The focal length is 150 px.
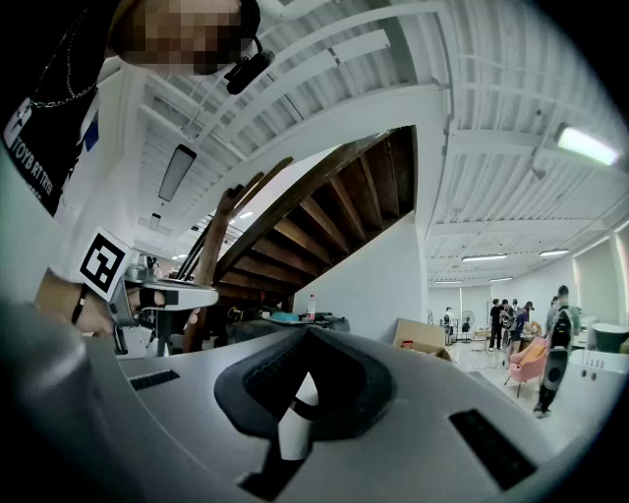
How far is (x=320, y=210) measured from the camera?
1.31 meters

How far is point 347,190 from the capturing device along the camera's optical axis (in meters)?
1.28

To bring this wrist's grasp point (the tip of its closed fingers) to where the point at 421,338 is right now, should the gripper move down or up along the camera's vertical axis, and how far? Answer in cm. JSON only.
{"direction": "down", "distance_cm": 85.1}

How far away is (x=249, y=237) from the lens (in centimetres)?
117.2

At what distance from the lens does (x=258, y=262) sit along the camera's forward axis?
1530mm

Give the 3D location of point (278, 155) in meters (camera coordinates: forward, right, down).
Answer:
(1.101, -0.278, -0.831)

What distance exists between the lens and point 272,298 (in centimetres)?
220.1

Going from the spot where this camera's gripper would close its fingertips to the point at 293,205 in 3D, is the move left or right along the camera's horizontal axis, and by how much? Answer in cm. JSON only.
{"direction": "left", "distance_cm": 12.4}

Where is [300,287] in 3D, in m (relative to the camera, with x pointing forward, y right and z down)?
(2.198, -0.172, 0.496)

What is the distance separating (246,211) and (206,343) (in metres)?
1.56

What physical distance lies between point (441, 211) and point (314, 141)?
212.8 centimetres

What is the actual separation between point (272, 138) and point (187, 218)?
2.54 metres

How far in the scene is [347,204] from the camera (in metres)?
1.29

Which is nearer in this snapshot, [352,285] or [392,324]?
[392,324]

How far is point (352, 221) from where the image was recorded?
151.7 centimetres

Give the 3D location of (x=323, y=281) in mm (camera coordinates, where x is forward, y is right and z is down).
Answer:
(2093, 173, 387)

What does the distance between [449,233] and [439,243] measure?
2.974ft

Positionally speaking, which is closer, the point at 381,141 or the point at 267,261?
the point at 381,141

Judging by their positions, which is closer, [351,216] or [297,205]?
[297,205]

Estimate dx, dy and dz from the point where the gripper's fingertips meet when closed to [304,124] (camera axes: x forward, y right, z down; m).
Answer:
(0.732, -0.045, -0.959)

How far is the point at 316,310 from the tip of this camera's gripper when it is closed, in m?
2.05

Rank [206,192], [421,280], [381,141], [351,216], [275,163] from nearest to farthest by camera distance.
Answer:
[381,141]
[275,163]
[351,216]
[421,280]
[206,192]

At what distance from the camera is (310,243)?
1.56 m

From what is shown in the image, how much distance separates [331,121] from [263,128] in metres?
0.67

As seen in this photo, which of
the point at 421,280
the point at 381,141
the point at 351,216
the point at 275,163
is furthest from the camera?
the point at 421,280

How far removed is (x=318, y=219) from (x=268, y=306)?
1.60 metres

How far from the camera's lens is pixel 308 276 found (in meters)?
2.16
